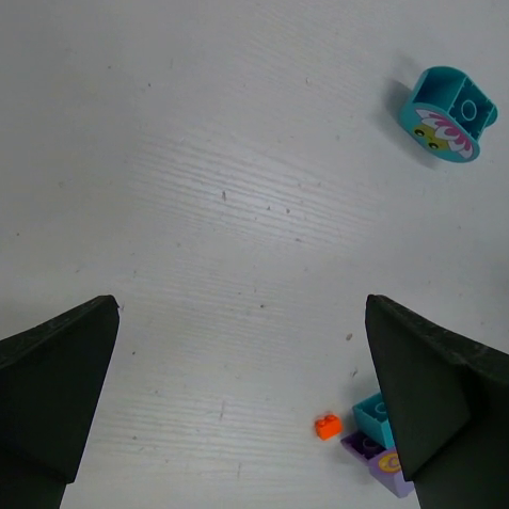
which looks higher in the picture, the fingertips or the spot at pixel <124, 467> the fingertips
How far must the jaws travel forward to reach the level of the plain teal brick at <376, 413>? 1.5 centimeters
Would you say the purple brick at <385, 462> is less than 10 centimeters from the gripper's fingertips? no
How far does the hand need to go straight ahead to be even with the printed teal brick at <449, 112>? 16.2 centimeters
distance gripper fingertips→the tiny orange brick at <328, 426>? 17.3 centimeters
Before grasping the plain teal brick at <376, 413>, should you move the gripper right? yes
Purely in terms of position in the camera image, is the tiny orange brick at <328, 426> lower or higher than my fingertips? lower
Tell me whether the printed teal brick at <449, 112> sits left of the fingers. no
